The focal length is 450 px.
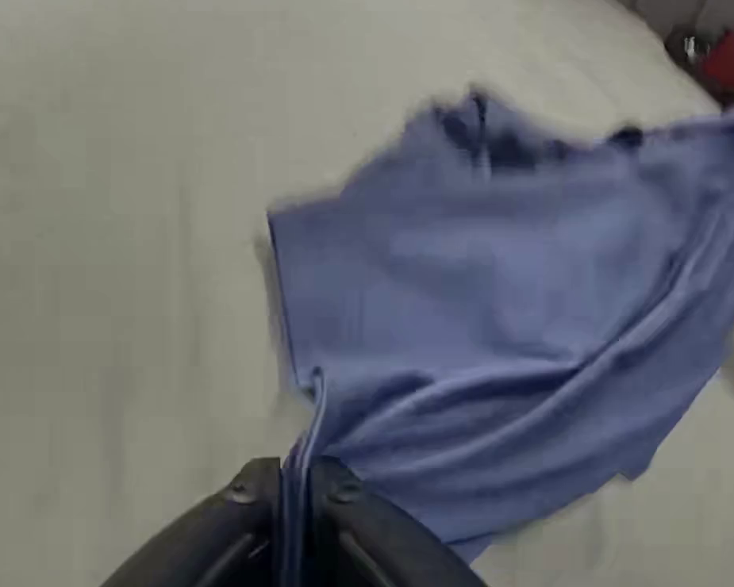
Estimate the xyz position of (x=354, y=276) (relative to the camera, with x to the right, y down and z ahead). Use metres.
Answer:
(-0.006, -0.008, 0.220)

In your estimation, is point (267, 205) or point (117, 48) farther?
point (117, 48)

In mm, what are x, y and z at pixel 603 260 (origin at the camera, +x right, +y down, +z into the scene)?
(147, -18, 258)

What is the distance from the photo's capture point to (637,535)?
18.0cm

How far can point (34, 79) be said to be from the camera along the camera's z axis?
29.0 cm

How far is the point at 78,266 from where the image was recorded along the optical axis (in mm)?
202

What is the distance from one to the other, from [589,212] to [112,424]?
30.0cm

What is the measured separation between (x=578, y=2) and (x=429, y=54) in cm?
60.8

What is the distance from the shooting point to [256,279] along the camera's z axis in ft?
0.725

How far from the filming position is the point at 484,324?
21.7 cm

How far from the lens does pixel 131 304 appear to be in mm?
198

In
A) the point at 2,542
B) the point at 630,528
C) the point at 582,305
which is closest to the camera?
the point at 2,542

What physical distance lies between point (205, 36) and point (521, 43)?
38.9cm

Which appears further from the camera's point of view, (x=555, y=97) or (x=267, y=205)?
(x=555, y=97)

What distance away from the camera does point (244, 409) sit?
183 mm

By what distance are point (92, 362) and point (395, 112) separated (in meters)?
0.278

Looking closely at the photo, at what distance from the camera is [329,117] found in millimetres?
314

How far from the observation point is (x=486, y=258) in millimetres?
236

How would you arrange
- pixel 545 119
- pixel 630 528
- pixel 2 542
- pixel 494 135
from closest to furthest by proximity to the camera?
pixel 2 542 → pixel 630 528 → pixel 494 135 → pixel 545 119

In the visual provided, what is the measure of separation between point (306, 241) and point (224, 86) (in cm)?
18.2

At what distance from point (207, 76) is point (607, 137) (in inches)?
14.07

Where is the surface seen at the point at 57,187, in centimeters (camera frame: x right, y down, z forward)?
(-19.0, -6.5, 22.8)
